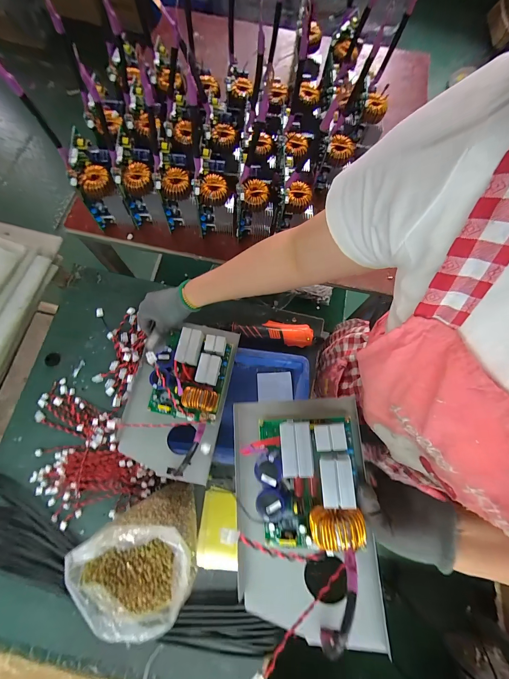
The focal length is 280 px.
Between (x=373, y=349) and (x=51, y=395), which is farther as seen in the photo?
(x=51, y=395)

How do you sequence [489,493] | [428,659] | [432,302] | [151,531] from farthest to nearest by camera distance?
[428,659], [151,531], [489,493], [432,302]

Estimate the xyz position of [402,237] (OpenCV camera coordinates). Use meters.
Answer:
(0.101, -0.069, 0.188)

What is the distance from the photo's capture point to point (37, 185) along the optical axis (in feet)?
5.237

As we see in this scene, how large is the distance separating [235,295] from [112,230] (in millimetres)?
363

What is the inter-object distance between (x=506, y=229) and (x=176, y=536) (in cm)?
52.7

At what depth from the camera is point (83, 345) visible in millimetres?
624

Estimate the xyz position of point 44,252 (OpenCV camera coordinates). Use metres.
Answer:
(-0.438, -0.181, 0.591)

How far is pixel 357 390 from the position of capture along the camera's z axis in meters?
0.445

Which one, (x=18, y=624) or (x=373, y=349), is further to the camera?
(x=18, y=624)

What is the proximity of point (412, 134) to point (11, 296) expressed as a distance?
714 millimetres

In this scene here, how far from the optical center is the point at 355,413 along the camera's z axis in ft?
1.222

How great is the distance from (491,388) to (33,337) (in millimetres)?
1511

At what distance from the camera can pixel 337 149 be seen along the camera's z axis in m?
0.554

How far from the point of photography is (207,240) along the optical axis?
650mm

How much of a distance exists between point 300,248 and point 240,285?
4.76 inches

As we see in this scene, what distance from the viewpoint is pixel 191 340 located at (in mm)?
474

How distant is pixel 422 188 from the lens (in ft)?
0.538

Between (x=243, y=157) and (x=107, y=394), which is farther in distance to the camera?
(x=107, y=394)

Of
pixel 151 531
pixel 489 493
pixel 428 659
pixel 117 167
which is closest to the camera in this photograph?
pixel 489 493

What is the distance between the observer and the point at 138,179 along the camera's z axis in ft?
1.690

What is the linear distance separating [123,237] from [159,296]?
0.237 meters

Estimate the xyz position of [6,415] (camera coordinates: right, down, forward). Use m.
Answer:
(-0.998, 0.307, 1.150)
